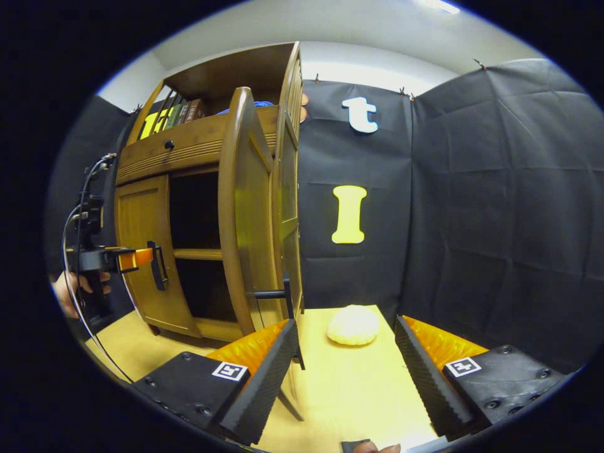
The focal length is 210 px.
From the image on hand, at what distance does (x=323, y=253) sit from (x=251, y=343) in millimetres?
957

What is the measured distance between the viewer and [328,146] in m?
0.993

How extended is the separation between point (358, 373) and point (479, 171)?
94.3cm

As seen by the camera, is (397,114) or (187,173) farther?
(397,114)

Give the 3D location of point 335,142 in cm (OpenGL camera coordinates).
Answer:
(16.3, 51.6, -99.3)

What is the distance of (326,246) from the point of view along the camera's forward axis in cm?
104.4

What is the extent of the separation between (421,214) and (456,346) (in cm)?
106.5

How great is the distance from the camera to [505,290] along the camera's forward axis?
0.422 m

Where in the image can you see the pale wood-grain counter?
(347, 390)

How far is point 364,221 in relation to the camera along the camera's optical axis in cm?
104.3

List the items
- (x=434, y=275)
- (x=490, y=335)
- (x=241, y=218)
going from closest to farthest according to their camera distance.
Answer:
(x=241, y=218) → (x=490, y=335) → (x=434, y=275)

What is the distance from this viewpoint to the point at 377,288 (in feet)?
3.545

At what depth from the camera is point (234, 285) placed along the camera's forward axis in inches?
5.29

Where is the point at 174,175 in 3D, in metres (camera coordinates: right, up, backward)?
(-0.339, 0.146, -0.433)

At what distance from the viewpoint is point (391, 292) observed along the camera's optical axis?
1.086 meters

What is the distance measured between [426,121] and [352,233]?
2.874 feet

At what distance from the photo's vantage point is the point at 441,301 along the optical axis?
0.776 m

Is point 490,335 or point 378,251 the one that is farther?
point 378,251
